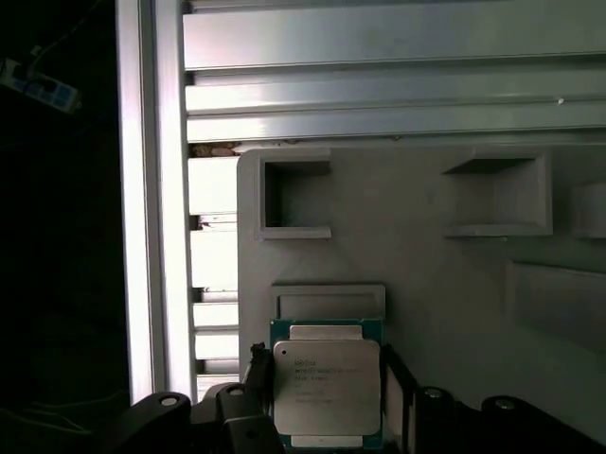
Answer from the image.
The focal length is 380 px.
the grey fixture plate at (426, 266) z distance from camera (cm)	19.6
distance between the cpu at (327, 392) and the slotted aluminium table at (379, 95) (cm)	15.2
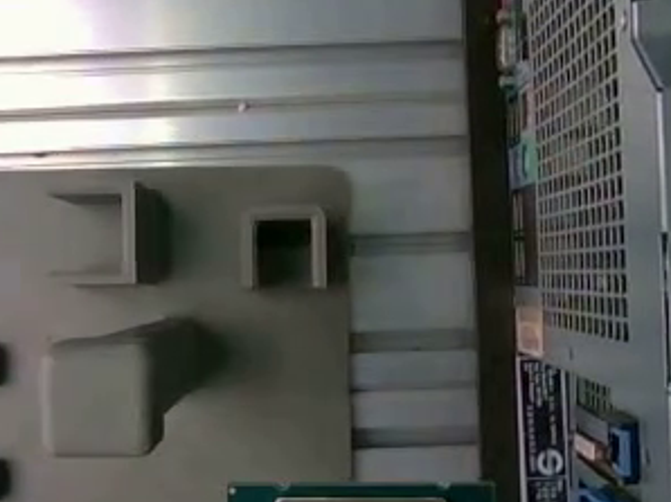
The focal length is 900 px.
the point at (235, 52) z distance from camera (cm)	36.9
distance between the grey fixture plate at (86, 397) and the point at (388, 226) (cm)	17.5
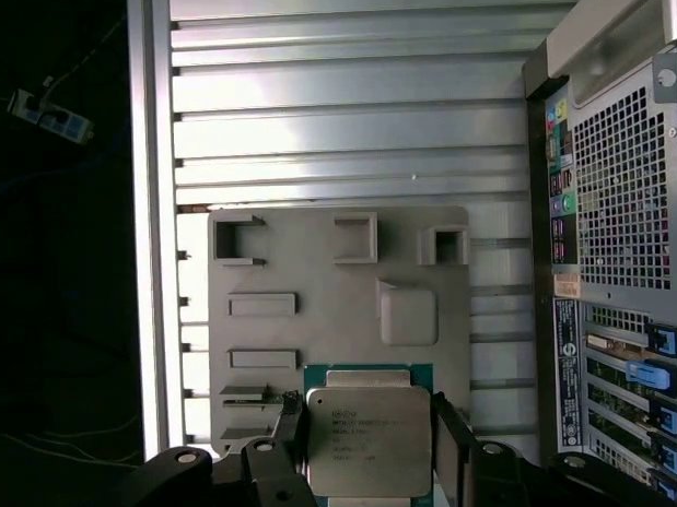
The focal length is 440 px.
the fixture plate at (319, 267) z distance from camera (cm)	36.2
distance between the point at (163, 55) and the fixture plate at (319, 267) (cm)	22.8
